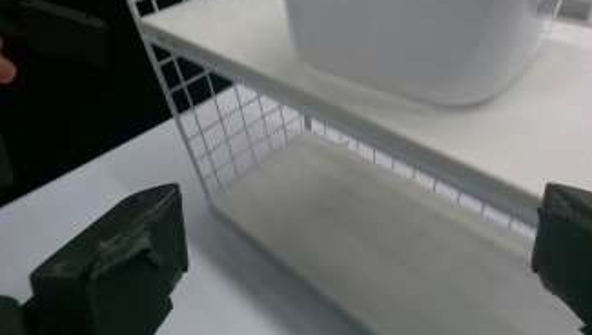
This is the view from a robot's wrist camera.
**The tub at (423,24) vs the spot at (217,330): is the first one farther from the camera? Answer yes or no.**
No.

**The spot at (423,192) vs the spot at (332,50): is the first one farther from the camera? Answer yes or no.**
Yes.

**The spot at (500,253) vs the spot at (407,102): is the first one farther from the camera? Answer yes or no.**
Yes.

